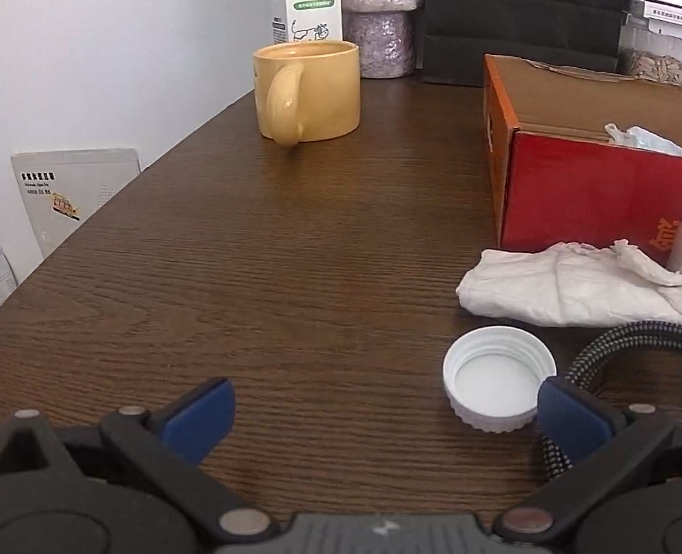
Query: Can you estimate how far the surface at (x=415, y=20) is from the surface at (x=516, y=26)?
Result: The straight-line distance between the surface at (x=516, y=26) and the surface at (x=415, y=20) is 13.4 cm.
Query: Distance of the surface at (x=108, y=315) from the lens?
Result: From the lens, the surface at (x=108, y=315) is about 23.0 cm away.
Query: Is the surface at (x=602, y=229) nearer the camera than the surface at (x=30, y=232), or is it the reverse?
Result: When the surface at (x=602, y=229) and the surface at (x=30, y=232) are compared by distance to the camera, the closer is the surface at (x=602, y=229).
Query: What is the depth value of the surface at (x=111, y=351)?
Result: In this image, the depth of the surface at (x=111, y=351) is roughly 20.9 cm.
